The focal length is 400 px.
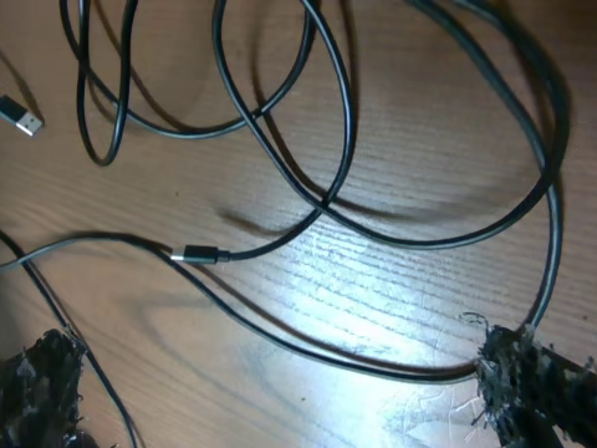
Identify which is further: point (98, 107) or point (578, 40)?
point (98, 107)

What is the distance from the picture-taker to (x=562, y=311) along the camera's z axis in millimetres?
190

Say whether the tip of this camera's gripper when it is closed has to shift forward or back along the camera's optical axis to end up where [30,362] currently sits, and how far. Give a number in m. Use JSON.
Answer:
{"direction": "back", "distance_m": 0.020}

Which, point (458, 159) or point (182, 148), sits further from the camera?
point (182, 148)

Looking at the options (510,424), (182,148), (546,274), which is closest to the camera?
(510,424)

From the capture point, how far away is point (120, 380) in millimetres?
318

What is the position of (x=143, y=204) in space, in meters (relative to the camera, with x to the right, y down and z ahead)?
(-0.103, -0.013, 0.262)

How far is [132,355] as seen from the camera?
0.997 feet

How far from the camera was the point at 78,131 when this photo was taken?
266 mm

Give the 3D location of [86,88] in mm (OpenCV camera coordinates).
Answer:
(-140, -89, 254)

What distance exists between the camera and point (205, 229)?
9.80 inches

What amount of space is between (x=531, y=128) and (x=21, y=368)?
193mm

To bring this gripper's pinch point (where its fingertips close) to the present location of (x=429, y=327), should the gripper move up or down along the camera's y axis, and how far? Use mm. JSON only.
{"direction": "down", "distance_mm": 20}

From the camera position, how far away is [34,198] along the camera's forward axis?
0.300 m

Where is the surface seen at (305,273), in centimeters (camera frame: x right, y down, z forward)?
(0.3, 2.8, 23.2)

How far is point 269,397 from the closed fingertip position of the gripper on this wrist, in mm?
189

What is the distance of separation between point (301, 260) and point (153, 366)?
15.7 cm

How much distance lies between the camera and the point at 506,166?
183mm

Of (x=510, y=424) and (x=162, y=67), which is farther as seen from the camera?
(x=162, y=67)

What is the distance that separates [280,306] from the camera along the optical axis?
24.4cm

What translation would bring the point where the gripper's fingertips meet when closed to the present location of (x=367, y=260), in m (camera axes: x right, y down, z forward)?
(0.043, -0.015, 0.122)

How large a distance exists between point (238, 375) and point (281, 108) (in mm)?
175

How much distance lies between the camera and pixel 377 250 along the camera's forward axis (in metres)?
0.214

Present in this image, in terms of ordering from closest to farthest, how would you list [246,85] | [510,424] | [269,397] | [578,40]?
[510,424] < [578,40] < [246,85] < [269,397]

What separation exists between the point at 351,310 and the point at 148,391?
7.35 inches

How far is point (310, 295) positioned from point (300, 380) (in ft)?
0.194
